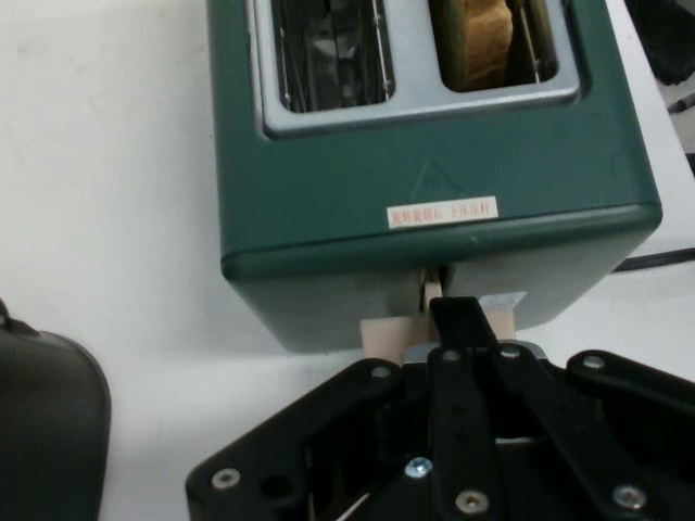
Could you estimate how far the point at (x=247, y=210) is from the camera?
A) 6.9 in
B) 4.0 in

A

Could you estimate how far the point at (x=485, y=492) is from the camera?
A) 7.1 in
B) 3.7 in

B

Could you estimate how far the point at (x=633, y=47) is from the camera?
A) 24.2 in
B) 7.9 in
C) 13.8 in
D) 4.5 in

C

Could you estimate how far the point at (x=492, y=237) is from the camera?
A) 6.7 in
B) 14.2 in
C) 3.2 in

A

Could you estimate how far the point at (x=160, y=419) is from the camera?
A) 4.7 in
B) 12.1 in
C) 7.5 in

B

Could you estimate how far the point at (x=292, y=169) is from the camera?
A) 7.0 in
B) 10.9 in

A

